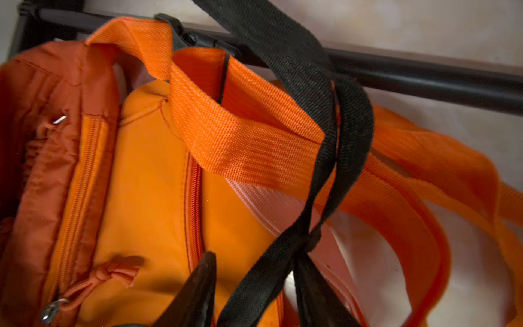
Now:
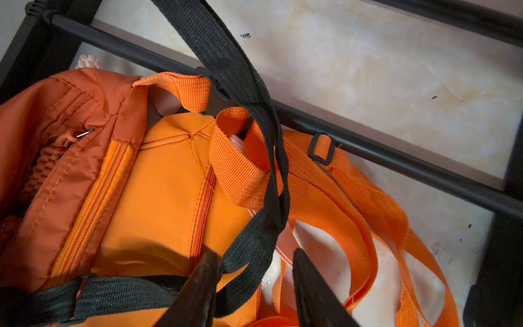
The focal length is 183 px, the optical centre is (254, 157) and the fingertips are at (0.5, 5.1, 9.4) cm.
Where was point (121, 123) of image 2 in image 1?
[87, 94]
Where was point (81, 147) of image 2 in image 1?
[59, 132]
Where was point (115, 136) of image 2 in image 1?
[86, 111]
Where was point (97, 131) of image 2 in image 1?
[69, 110]
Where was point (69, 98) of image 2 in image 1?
[36, 81]
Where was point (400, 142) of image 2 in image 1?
[485, 66]
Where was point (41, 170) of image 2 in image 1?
[31, 166]
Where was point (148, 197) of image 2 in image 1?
[138, 178]
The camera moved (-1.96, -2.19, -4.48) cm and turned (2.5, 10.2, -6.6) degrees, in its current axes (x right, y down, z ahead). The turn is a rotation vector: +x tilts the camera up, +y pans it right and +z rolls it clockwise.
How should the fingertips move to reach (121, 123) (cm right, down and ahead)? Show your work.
Match in image 1: (87, 94)
Lens distortion: small
Without the rotation = (87, 94) rotated by (-2.5, -10.2, 6.6) degrees = (30, 67)
Parallax in x = 30 - 121 = -91 px
Pixels from centre = 30 - 254 = -224 px
Depth = (focal length * move right - pixels from centre * move ahead) / parallax = (183 * (-1.96) - (-224) * (-4.48)) / (-91) = (-358.68 - 1003.52) / (-91) = -1362.2 / (-91) = 15.0 cm
Right of the camera: about -11.0 cm
Down from the camera: about -2.6 cm
Offset = (right, down, depth) - fingertips = (-11.0, -2.6, 15.0) - (0.5, 5.1, 9.4) = (-11.5, -7.7, 5.6) cm
Is that point where the fingertips would close? no
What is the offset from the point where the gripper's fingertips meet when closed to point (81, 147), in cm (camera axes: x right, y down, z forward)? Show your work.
Match in image 1: (59, 132)
Lens distortion: small
Without the rotation = (59, 132) rotated by (-2.5, -10.2, 6.6) degrees = (-20, 105)
Parallax in x = -20 - 81 = -101 px
Pixels from centre = -20 - 254 = -274 px
Depth = (focal length * move right - pixels from centre * move ahead) / parallax = (183 * (-1.96) - (-274) * (-4.48)) / (-101) = (-358.68 - 1227.52) / (-101) = -1586.2 / (-101) = 15.7 cm
Right of the camera = (x - centre x) * depth / focal length = (81 - 254) * 15.7 / 183 = -14.8 cm
Down from the camera = (y - centre y) * depth / focal length = (147 - 157) * 15.7 / 183 = -0.9 cm
Offset = (right, down, depth) - fingertips = (-14.8, -0.9, 15.7) - (0.5, 5.1, 9.4) = (-15.3, -6.0, 6.3) cm
Is that point where the fingertips would close? no
